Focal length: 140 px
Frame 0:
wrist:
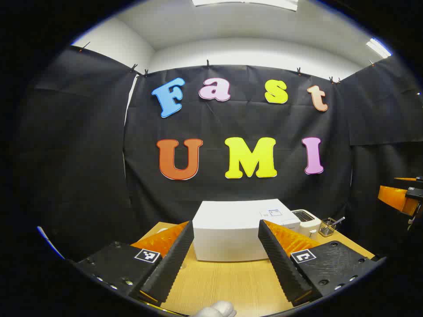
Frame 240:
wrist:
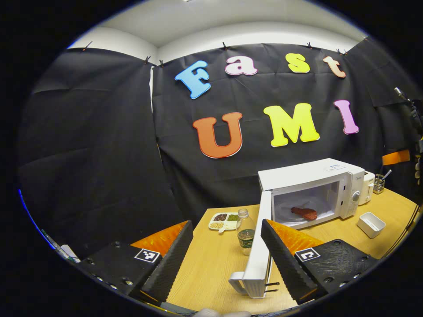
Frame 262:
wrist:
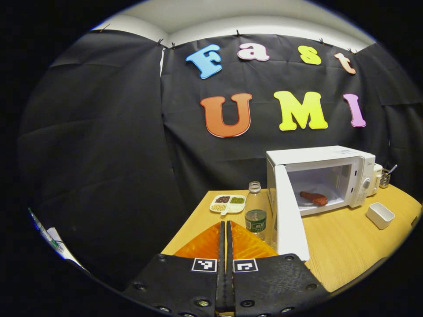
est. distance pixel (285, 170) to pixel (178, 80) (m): 0.88
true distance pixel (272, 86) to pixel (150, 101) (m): 0.75
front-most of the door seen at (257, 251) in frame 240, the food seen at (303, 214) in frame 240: door
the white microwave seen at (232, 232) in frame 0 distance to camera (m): 0.40
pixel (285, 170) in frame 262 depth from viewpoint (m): 0.31
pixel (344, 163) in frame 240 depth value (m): 0.39
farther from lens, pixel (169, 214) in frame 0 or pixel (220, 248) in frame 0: pixel (169, 214) in frame 0
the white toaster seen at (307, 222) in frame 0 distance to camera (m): 0.46
